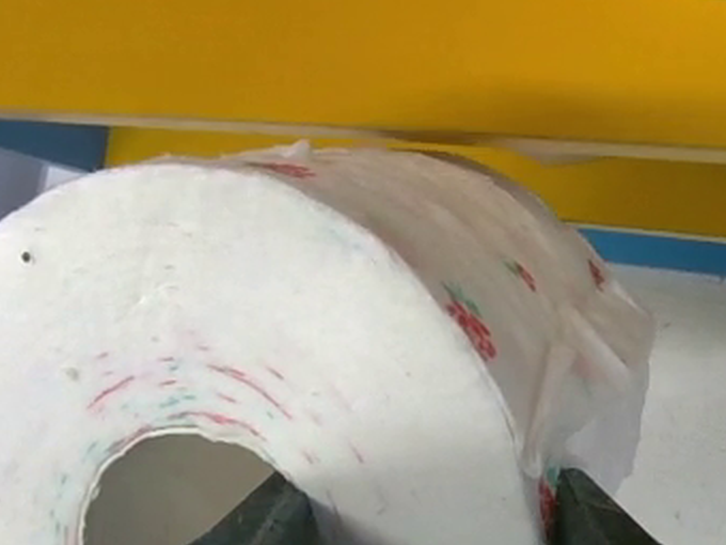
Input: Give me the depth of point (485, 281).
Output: Around 5.2 inches.
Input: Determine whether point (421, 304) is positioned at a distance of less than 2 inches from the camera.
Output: No.
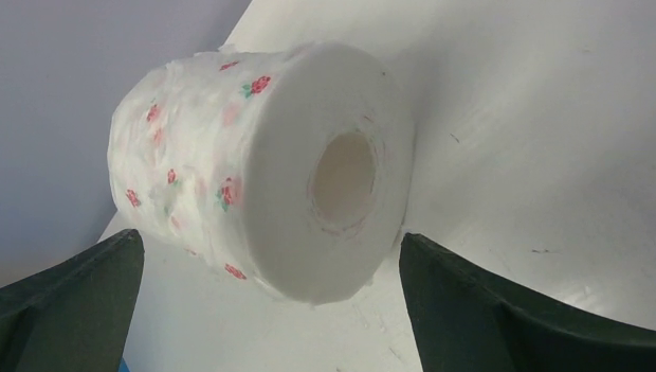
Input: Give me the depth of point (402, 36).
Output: Around 9.6 inches.
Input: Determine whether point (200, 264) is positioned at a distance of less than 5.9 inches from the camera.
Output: No.
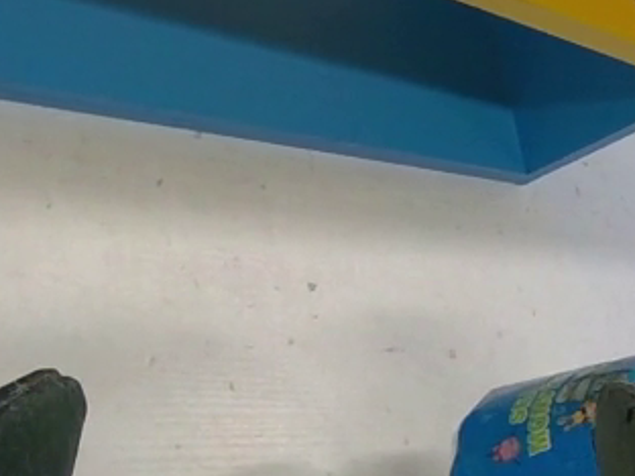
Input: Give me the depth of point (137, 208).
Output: Around 14.5 inches.
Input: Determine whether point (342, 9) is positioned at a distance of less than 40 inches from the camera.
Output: Yes.
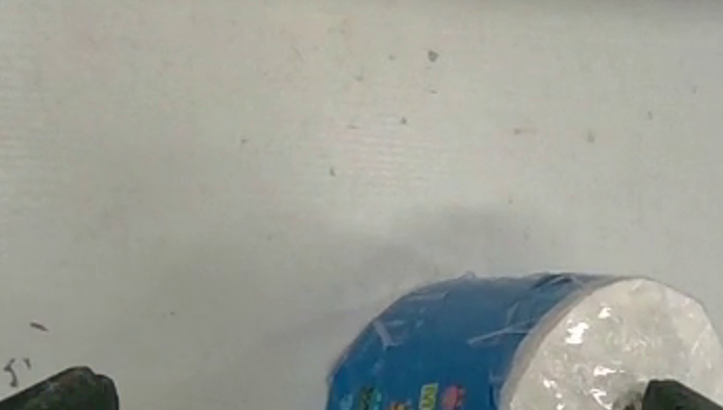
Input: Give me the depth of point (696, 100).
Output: Around 18.2 inches.
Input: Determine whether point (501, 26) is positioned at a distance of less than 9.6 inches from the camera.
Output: No.
